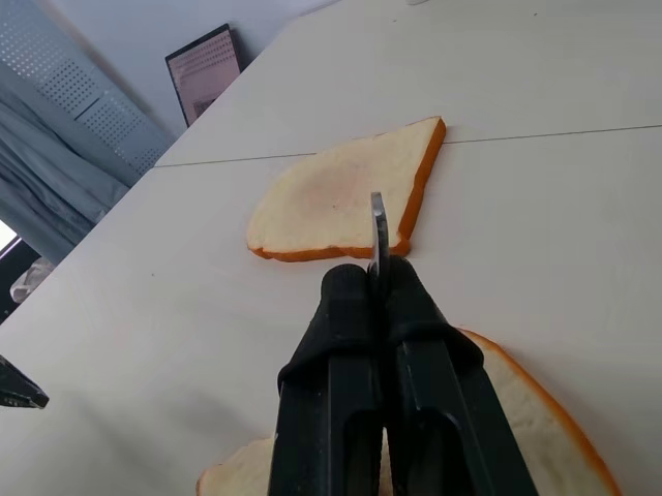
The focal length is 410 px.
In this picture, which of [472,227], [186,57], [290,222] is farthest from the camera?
[186,57]

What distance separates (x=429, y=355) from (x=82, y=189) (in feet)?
4.41

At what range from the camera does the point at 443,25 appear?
391 millimetres

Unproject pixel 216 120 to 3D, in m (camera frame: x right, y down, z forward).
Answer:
(-0.164, -0.189, 0.609)

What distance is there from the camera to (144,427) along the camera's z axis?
242 millimetres

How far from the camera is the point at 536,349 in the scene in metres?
0.15

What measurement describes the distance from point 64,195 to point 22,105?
289 mm

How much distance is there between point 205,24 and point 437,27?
0.71 meters

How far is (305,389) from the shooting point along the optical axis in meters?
0.06

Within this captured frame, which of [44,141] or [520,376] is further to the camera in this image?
[44,141]

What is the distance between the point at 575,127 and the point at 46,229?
1349 millimetres

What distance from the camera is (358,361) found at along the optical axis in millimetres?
62

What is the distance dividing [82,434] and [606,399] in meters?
0.30

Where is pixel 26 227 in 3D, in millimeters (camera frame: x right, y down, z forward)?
(-856, -54, 1154)

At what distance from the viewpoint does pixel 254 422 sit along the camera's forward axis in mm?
200

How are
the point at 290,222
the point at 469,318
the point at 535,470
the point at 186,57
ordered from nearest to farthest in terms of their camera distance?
the point at 535,470, the point at 469,318, the point at 290,222, the point at 186,57

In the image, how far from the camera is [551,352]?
14.7 centimetres

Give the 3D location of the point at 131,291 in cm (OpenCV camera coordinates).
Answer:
(-18.0, 4.2, 37.6)

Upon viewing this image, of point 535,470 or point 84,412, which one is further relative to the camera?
point 84,412

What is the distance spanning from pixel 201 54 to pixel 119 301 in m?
0.77

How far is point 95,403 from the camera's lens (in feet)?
0.94

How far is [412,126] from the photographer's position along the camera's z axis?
0.28 meters

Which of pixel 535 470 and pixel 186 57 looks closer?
pixel 535 470
